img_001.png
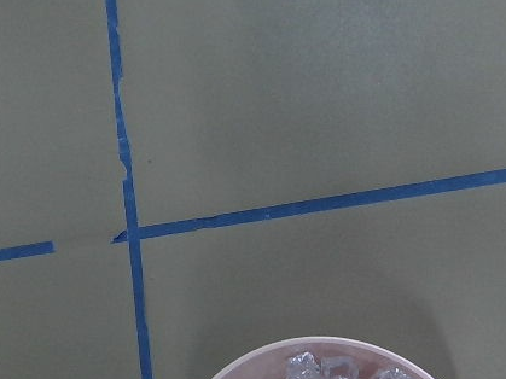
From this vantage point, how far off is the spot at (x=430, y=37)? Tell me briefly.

I'd estimate 42.5 centimetres.

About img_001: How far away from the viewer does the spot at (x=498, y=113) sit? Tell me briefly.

40.5 centimetres, roughly.

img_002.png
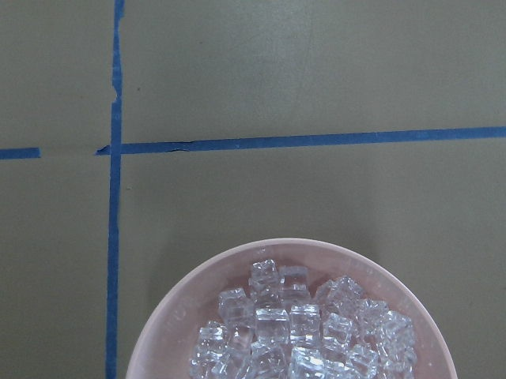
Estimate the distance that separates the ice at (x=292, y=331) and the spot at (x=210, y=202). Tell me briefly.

It comes to 13.1 centimetres.

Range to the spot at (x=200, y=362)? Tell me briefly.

The camera is 27.7 centimetres from the spot at (x=200, y=362).

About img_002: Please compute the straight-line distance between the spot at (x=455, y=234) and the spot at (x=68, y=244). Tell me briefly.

~34.9 centimetres

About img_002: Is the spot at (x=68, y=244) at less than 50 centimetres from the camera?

yes

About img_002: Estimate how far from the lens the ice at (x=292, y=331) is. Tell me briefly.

It's roughly 28.1 centimetres from the lens.

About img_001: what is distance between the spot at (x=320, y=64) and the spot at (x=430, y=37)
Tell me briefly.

About 8.7 centimetres apart.

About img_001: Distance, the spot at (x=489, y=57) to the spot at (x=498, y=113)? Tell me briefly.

Estimated: 4.4 centimetres.

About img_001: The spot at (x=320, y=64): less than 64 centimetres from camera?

yes

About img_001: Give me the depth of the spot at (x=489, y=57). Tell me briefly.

Maybe 41.2 centimetres.

